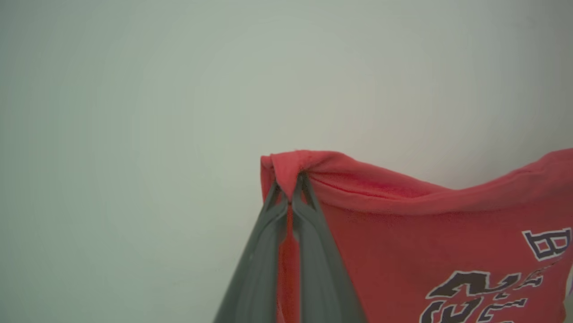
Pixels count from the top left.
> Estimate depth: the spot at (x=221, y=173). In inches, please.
about 9.1 inches
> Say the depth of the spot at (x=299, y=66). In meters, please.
about 0.271 meters
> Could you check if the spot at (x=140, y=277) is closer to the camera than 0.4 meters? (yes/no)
yes
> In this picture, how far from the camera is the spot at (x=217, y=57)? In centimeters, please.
about 25.8 centimeters
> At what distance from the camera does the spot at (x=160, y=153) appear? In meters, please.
about 0.211 meters
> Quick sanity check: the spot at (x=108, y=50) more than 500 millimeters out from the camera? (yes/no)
no
